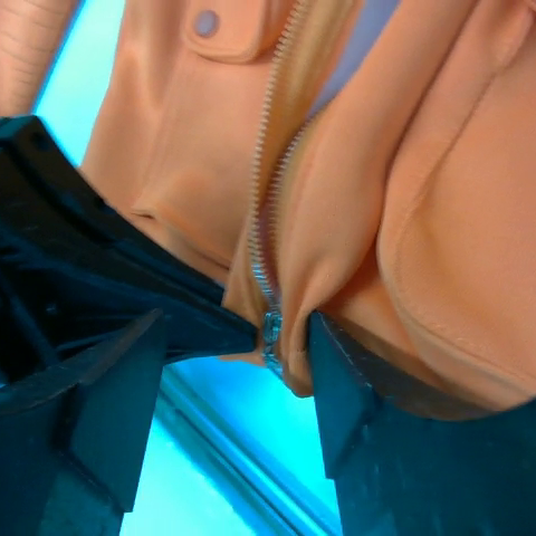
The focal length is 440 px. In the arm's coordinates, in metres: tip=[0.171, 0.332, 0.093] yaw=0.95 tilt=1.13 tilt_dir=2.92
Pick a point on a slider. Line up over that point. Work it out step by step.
Slider: pixel (273, 331)
Where the gripper would land: (276, 320)
Error right in the picture ≈ -0.008 m
Error up in the picture ≈ -0.004 m
Picture right, in the arm's axes = (cos(yaw), sin(yaw)) = (cos(0.95), sin(0.95)) = (0.582, 0.813)
Picture up, in the arm's axes = (-sin(yaw), cos(yaw)) = (-0.813, 0.582)
Move = error right × picture right + error up × picture up = -0.008 × (0.582, 0.813) + (-0.004) × (-0.813, 0.582) = (-0.001, -0.009) m
Goal = tip + move = (0.171, 0.332) + (-0.001, -0.009) = (0.170, 0.323) m
Length of the move = √((-0.001)² + (-0.009)²) = 0.009 m
Lined up before moving (within 0.02 m)? 0.009 < 0.02, so yes
